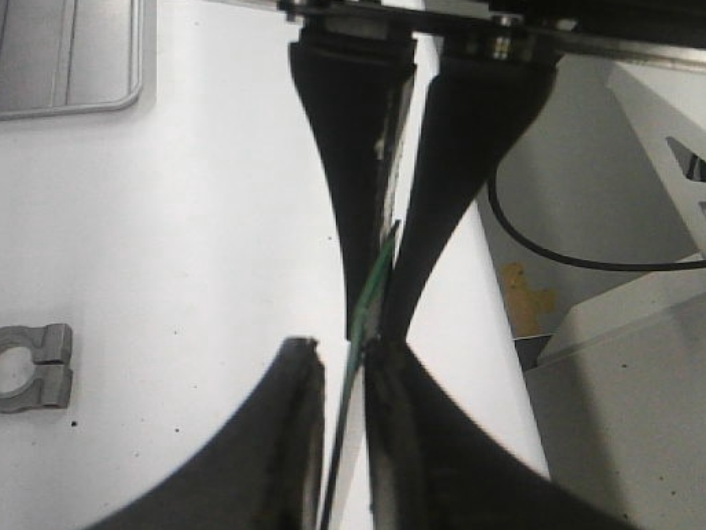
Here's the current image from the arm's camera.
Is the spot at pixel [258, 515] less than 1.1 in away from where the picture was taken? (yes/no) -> no
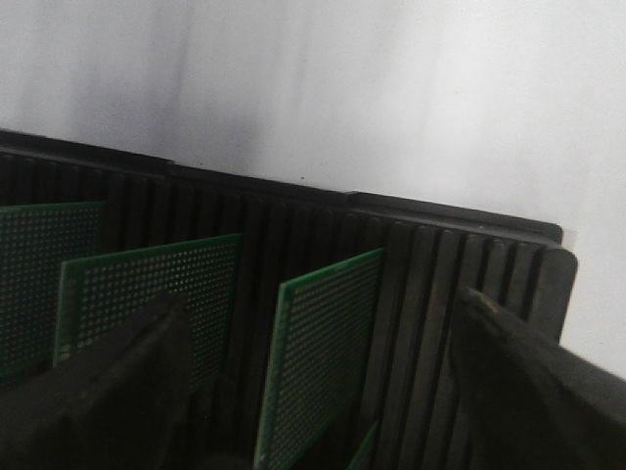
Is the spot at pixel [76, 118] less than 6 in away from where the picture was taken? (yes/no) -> no
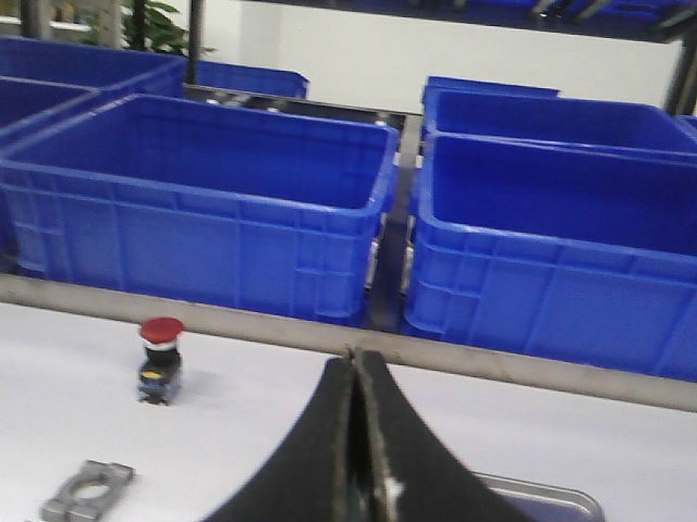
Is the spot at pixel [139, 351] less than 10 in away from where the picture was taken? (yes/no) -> no
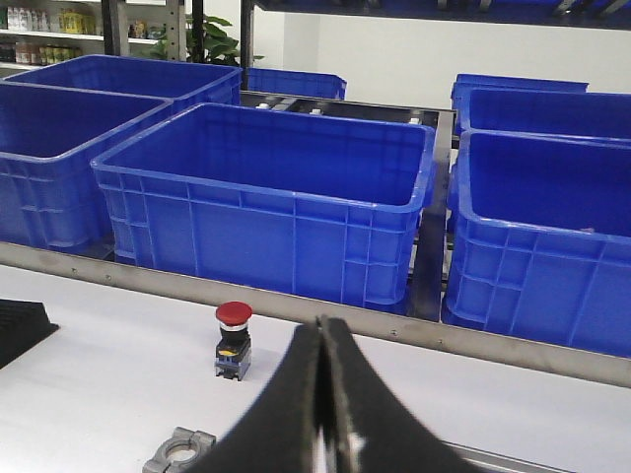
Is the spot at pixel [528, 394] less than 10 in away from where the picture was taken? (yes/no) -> no
